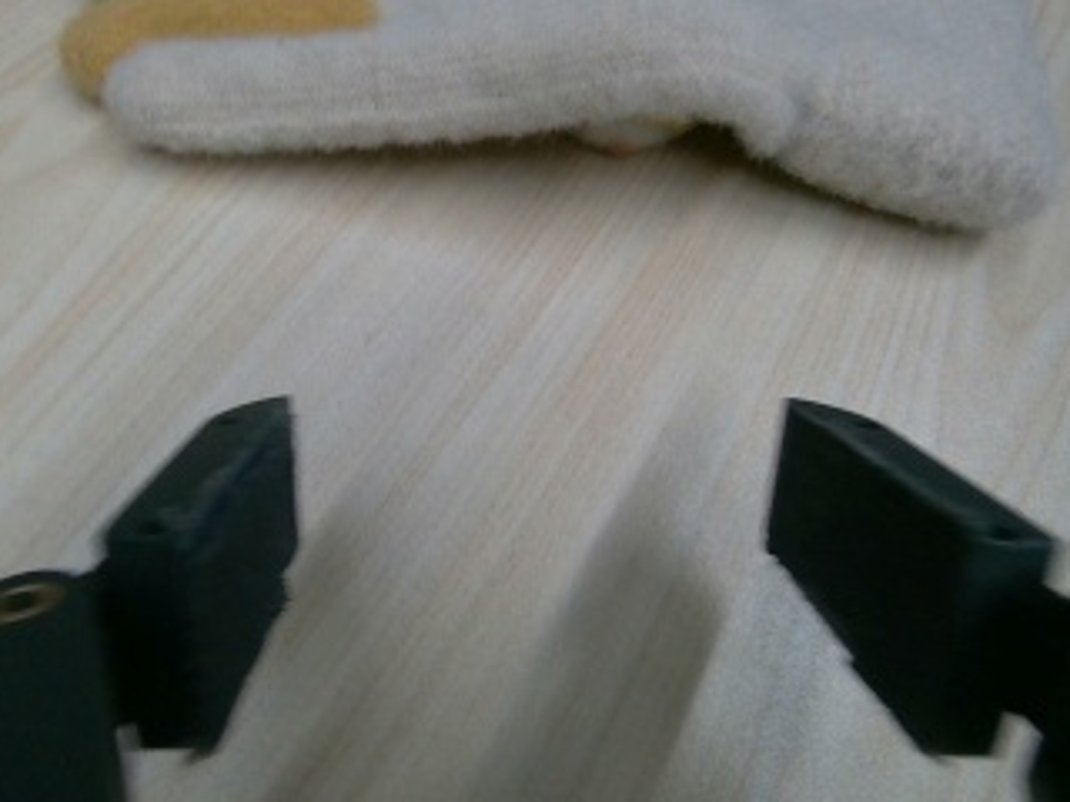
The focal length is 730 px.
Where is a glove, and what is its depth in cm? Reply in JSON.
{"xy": [881, 91], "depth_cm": 12.9}
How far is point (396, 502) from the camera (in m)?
0.118
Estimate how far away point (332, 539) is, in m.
0.115
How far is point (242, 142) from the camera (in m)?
0.137
